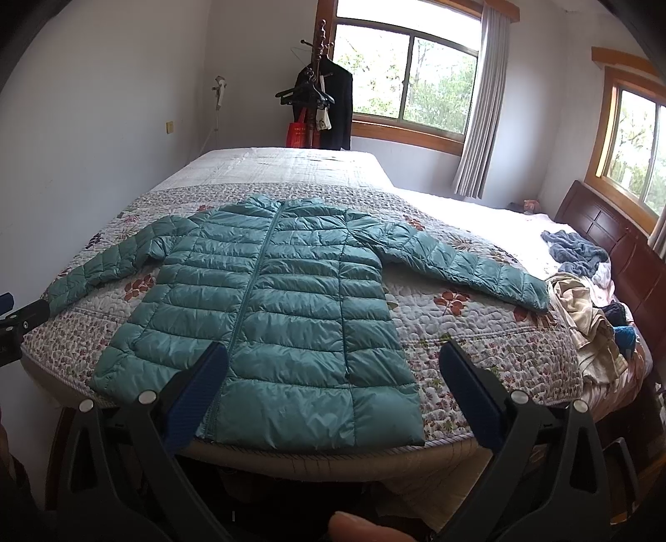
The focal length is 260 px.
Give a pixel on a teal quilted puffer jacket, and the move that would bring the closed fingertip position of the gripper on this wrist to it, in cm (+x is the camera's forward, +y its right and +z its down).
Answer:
(271, 300), offset (23.0, -9.3, 0.3)

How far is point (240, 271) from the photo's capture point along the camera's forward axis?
1.340 feet

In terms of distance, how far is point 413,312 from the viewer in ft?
1.260

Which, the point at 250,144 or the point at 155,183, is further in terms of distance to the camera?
the point at 250,144

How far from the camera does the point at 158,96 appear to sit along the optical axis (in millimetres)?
1096

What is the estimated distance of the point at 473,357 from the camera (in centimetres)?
32.0

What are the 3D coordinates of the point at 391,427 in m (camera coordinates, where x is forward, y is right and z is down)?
(0.221, 0.058, 0.157)

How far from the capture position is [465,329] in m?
0.356

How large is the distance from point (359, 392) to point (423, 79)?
2477mm

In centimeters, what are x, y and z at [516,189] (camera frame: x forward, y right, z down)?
(212.3, 196.1, -90.6)

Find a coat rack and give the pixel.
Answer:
(321, 43)

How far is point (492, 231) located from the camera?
1.418 m

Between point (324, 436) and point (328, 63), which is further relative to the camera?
point (328, 63)

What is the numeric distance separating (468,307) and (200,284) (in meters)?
0.452

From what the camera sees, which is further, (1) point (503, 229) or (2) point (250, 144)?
(2) point (250, 144)

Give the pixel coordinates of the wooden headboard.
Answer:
[616,246]

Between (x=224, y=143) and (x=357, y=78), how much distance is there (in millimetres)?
1286

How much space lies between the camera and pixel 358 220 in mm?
557

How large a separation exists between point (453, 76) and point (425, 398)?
101.98 inches

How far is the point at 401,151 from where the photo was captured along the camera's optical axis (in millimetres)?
2050
